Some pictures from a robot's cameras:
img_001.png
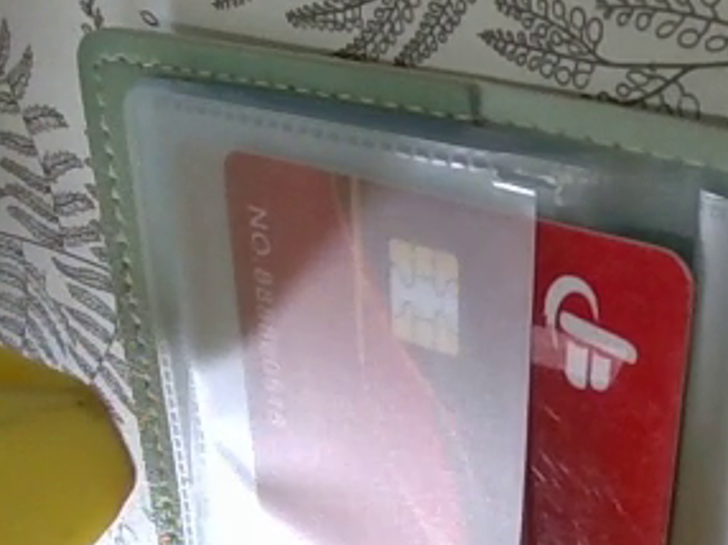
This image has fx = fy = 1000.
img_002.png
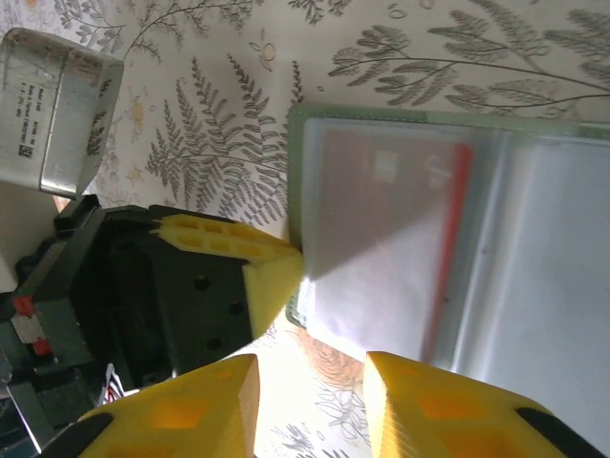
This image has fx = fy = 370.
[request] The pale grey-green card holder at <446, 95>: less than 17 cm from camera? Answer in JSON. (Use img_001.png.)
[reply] {"value": true}
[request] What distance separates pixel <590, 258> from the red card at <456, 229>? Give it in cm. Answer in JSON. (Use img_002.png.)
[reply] {"value_cm": 3.6}
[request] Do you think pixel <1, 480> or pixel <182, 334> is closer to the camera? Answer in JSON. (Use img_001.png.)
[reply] {"value": "pixel <1, 480>"}
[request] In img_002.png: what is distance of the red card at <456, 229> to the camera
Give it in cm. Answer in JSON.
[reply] {"value_cm": 12.0}
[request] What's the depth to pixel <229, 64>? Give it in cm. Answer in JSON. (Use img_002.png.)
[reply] {"value_cm": 18.3}
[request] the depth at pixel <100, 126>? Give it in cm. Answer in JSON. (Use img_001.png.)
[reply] {"value_cm": 14.0}
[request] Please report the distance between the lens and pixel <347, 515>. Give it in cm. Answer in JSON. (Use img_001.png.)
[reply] {"value_cm": 12.0}
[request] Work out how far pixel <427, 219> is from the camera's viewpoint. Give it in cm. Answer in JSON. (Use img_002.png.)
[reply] {"value_cm": 12.5}
